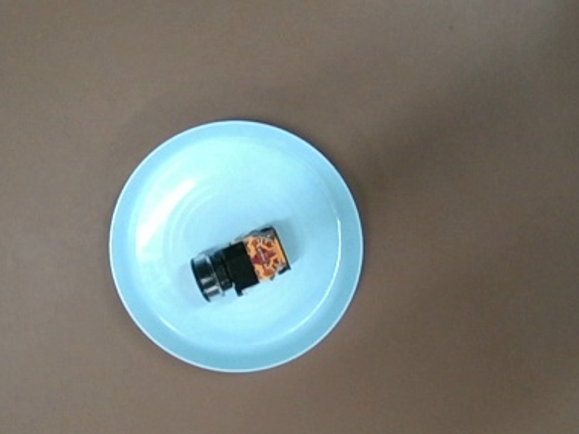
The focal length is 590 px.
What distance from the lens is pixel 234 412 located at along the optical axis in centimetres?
45.7

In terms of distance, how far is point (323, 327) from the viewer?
1.450ft

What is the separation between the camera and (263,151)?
42.9 centimetres

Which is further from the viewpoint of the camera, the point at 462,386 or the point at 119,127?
the point at 462,386

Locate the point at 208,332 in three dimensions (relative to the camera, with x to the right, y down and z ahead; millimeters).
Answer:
(-62, 89, 442)

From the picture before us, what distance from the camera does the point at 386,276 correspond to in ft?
1.494

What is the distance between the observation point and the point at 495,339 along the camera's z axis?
466 mm

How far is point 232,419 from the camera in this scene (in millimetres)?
458

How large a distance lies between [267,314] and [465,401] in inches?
7.05

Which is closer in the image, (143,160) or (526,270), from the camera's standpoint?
(143,160)

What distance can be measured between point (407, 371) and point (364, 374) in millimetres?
35

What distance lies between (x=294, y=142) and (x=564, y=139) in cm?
20.6

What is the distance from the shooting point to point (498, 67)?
446mm

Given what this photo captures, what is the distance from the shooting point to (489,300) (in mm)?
462

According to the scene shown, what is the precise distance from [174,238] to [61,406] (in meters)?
0.166

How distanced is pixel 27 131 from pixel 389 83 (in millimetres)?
267

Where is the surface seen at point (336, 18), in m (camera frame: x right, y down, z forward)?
(0.033, -0.141, 0.435)

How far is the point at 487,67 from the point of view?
1.463ft

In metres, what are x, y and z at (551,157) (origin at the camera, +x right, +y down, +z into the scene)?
(0.197, -0.044, 0.455)

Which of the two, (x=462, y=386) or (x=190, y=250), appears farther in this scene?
(x=462, y=386)

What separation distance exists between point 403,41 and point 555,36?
112mm
